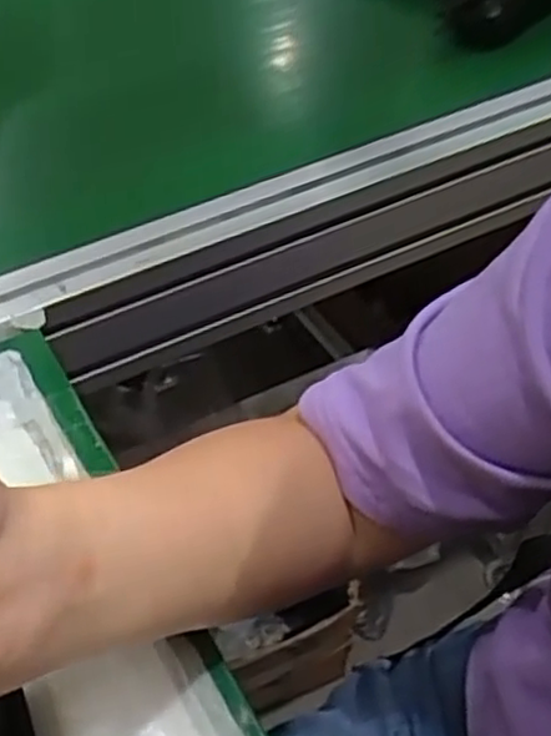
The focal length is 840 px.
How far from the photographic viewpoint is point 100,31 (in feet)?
3.13

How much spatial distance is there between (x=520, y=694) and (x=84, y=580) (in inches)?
11.04

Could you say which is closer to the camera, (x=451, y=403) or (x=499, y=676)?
(x=451, y=403)

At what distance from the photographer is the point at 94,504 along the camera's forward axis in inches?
9.07

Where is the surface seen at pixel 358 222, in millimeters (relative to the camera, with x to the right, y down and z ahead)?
(52, -92, 558)

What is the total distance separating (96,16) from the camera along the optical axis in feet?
3.07

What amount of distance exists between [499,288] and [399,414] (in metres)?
0.06

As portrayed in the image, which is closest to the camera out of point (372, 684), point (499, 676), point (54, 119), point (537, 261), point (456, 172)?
point (537, 261)

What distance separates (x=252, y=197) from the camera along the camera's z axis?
0.54m

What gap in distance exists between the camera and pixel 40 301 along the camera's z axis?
0.47 metres

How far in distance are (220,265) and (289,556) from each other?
244 millimetres

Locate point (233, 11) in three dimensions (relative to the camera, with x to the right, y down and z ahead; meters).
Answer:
(-0.052, -0.419, 1.030)

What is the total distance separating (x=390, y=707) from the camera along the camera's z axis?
1.550ft

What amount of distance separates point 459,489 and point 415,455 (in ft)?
0.08

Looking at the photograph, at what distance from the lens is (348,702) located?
1.663 ft

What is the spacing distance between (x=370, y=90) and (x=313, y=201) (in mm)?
626

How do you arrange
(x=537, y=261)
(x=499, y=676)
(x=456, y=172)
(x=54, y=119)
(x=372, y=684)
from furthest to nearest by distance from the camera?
(x=54, y=119)
(x=456, y=172)
(x=372, y=684)
(x=499, y=676)
(x=537, y=261)

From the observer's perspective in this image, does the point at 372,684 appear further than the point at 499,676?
Yes

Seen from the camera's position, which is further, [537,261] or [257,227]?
[257,227]

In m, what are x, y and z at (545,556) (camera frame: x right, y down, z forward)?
(0.142, 0.101, 0.458)

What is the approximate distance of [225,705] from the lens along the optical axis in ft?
1.02

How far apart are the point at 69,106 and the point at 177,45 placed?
0.15 meters

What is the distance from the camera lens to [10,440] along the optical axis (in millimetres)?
391
